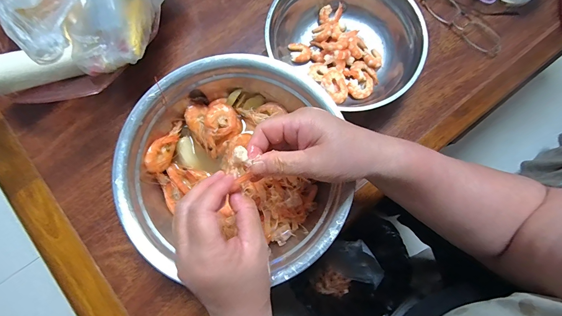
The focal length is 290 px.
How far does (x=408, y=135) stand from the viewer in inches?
15.74

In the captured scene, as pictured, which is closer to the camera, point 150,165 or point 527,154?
point 150,165

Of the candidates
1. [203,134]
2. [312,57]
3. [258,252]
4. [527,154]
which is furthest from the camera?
[527,154]

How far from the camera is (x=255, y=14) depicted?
0.438 metres

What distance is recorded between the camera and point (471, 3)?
443 mm

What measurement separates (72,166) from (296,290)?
17.43 inches

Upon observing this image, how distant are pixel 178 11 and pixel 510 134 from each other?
1223 millimetres

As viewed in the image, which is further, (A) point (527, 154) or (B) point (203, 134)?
(A) point (527, 154)

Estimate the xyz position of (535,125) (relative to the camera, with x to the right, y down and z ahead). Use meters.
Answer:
(0.898, -0.114, 1.042)

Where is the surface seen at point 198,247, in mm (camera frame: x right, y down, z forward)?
(-58, 63, 209)

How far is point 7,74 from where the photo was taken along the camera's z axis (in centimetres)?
33.6

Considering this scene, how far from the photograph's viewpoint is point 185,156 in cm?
37.0

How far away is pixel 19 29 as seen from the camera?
0.239 m

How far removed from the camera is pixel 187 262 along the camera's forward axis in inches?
8.34

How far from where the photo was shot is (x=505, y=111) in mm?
1082

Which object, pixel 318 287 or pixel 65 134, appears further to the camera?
pixel 318 287

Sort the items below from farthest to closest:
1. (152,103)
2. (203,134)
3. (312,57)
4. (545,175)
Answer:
(545,175)
(312,57)
(203,134)
(152,103)

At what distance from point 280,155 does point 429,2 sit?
367 millimetres

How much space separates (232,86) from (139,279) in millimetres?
268

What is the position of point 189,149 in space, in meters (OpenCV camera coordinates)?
(-0.115, -0.011, 0.371)

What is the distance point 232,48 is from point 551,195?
41.4 centimetres

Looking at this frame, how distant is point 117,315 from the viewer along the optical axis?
354 mm

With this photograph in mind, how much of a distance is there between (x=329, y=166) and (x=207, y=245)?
4.46 inches
